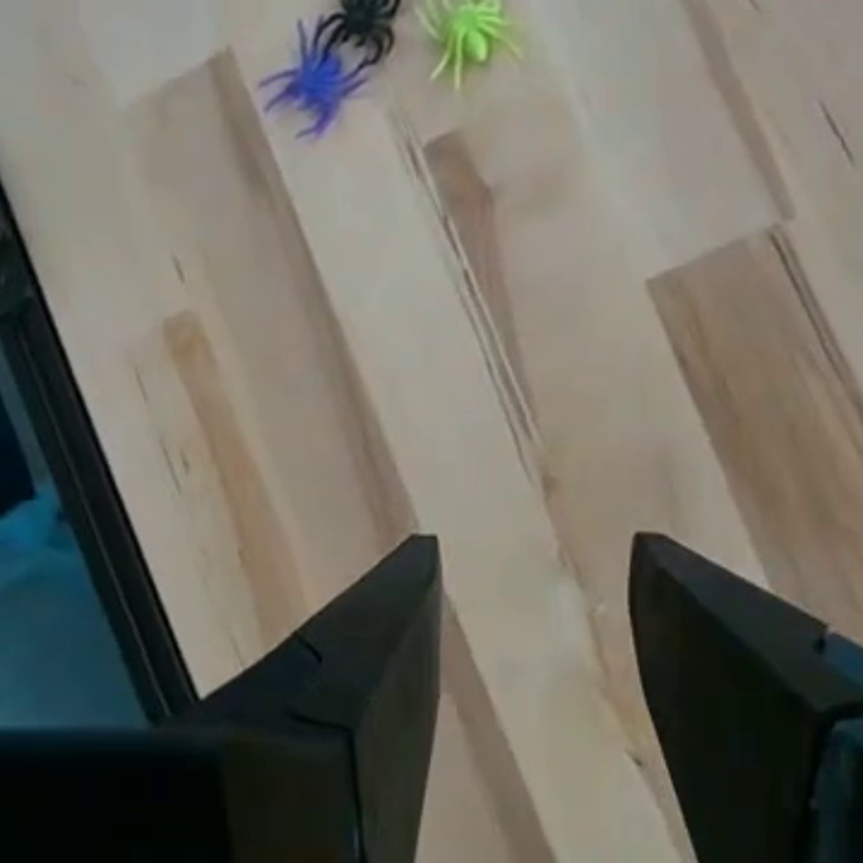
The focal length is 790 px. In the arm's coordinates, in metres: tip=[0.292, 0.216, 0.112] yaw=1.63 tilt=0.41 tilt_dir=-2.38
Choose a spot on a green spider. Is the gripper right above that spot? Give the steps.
Green spider: pixel (465, 44)
Spot straight below the gripper: (623, 478)
Gap right in the picture: about -0.046 m
Gap up in the picture: about 0.126 m
Picture right, in the arm's axes = (cos(yaw), sin(yaw)) = (cos(1.63), sin(1.63)) = (-0.059, 0.998)
Picture up, in the arm's axes = (-sin(yaw), cos(yaw)) = (-0.998, -0.059)
Move = gap right * picture right + gap up * picture up = -0.046 * (-0.059, 0.998) + 0.126 * (-0.998, -0.059) = (-0.123, -0.053) m
Goal = tip + move = (0.292, 0.216) + (-0.123, -0.053) = (0.169, 0.163) m
Length of the move = sqrt((-0.123)^2 + (-0.053)^2) = 0.134 m
Lined up (within 0.02 m)? 0.134 >= 0.02, so no
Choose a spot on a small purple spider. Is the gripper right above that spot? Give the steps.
Small purple spider: pixel (320, 85)
Spot straight below the gripper: (623, 478)
Gap right in the picture: about -0.091 m
Gap up in the picture: about 0.119 m
Picture right, in the arm's axes = (cos(yaw), sin(yaw)) = (cos(1.63), sin(1.63)) = (-0.059, 0.998)
Picture up, in the arm's axes = (-sin(yaw), cos(yaw)) = (-0.998, -0.059)
Move = gap right * picture right + gap up * picture up = -0.091 * (-0.059, 0.998) + 0.119 * (-0.998, -0.059) = (-0.113, -0.098) m
Goal = tip + move = (0.292, 0.216) + (-0.113, -0.098) = (0.179, 0.118) m
Length of the move = sqrt((-0.113)^2 + (-0.098)^2) = 0.150 m
Lined up (within 0.02 m)? 0.150 >= 0.02, so no
